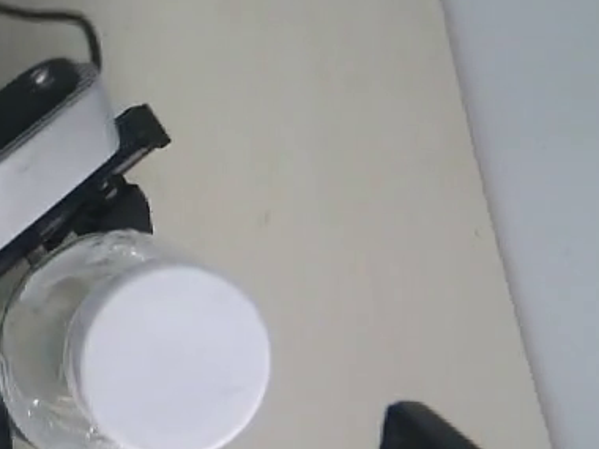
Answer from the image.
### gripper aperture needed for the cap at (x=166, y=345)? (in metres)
0.040 metres

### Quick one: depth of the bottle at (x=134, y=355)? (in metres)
0.153 metres

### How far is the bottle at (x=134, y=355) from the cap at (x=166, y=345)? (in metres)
0.007 metres

